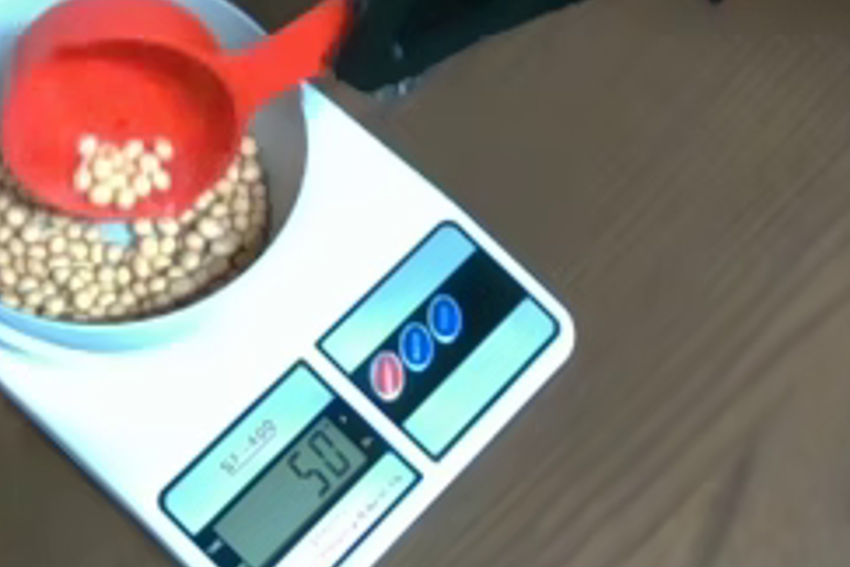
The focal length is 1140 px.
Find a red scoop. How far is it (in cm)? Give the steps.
Location: (127, 75)
Opposite edges: (174, 5), (174, 215)
Apparent size = 215 - 5 = 210 px
Physical size ~ 5.7 cm
Distance = focal length * physical size / apparent size = 1140 * 5.7 / 210 = 30.9 cm
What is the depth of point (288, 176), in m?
0.345
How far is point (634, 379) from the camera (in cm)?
39.7
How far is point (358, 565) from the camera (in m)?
0.357
